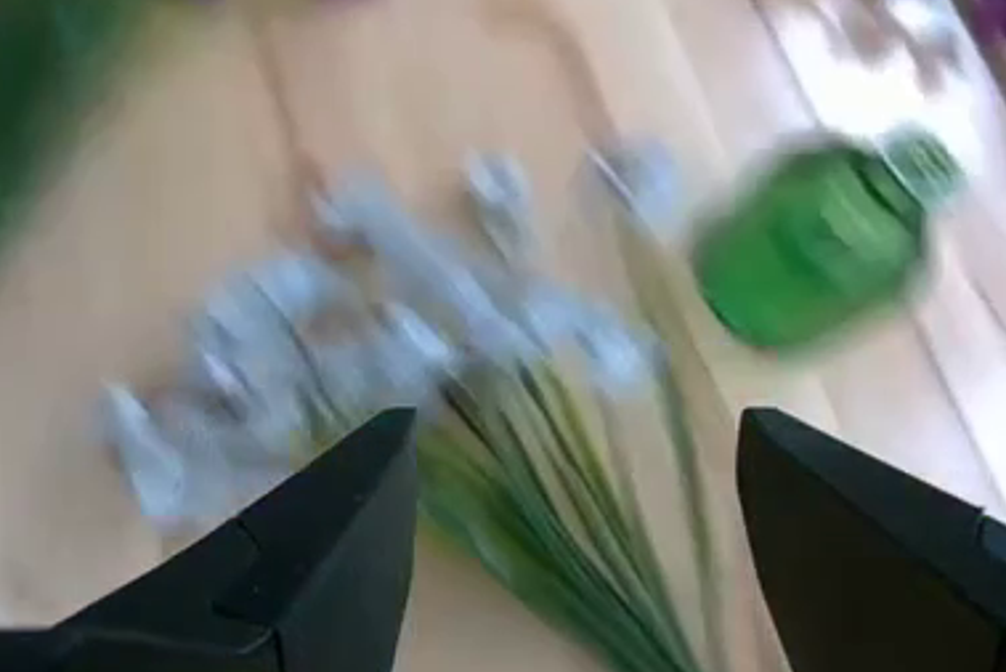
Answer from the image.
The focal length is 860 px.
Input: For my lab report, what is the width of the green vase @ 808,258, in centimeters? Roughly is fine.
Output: Best guess: 6 cm.
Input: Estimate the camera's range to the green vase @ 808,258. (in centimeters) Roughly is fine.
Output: The depth is 27 cm.
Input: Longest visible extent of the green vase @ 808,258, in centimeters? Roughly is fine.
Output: 9 cm or so.
